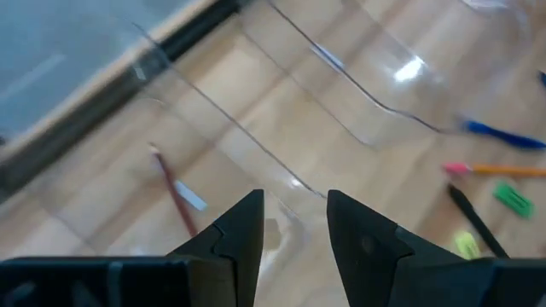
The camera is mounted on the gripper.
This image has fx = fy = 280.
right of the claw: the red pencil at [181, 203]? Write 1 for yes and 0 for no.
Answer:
0
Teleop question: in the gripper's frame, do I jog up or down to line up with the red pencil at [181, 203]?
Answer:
Down
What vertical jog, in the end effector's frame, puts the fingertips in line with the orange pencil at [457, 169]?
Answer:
7.5 cm down
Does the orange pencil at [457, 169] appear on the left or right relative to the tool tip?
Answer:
Right
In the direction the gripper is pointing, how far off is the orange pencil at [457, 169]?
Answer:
21.6 cm
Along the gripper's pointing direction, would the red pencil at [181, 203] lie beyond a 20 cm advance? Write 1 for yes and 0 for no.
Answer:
0
